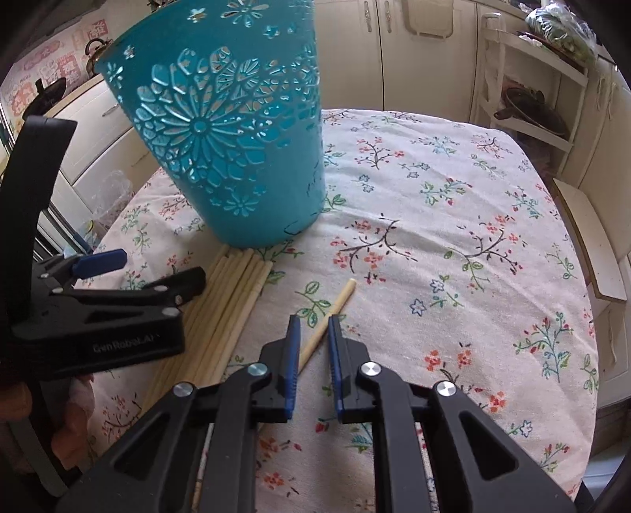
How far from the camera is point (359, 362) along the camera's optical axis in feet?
0.29

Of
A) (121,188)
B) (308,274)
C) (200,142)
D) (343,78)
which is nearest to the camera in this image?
(200,142)

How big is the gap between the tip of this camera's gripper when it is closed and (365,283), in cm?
4.0

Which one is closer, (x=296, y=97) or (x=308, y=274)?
(x=296, y=97)

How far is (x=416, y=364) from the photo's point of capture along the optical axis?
0.355ft

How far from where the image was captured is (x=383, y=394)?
6.6 cm

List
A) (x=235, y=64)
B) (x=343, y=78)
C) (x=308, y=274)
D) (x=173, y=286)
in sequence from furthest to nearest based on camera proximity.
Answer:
(x=343, y=78) → (x=308, y=274) → (x=173, y=286) → (x=235, y=64)

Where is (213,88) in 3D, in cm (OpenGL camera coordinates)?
(-4.1, 7.0, -7.2)

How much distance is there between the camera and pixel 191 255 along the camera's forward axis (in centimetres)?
17.6

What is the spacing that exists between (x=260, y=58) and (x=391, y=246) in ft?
0.43

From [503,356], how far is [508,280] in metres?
0.05

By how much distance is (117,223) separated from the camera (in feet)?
0.74

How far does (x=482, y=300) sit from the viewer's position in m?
0.12

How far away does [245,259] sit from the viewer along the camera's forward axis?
162mm

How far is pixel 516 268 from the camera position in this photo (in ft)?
0.41

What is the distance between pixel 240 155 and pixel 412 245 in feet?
0.38

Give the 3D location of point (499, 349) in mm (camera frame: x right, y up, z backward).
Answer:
(102, -47, -99)

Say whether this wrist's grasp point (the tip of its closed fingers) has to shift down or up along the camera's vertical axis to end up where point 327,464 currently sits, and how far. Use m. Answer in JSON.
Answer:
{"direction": "down", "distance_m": 0.058}

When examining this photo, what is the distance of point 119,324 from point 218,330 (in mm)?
70

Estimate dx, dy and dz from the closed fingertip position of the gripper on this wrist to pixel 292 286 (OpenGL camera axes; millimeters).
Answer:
(-15, 23, -18)

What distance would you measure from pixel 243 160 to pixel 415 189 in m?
0.14

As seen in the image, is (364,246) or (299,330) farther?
(364,246)

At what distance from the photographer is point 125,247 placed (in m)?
0.20

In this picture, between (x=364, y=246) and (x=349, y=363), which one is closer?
(x=349, y=363)

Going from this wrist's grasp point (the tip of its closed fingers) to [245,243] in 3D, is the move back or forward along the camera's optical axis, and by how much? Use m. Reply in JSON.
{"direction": "forward", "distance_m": 0.036}

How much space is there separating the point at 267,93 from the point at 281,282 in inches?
4.23

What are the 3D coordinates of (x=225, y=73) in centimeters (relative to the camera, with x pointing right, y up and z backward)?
(-3.5, 7.5, -6.8)
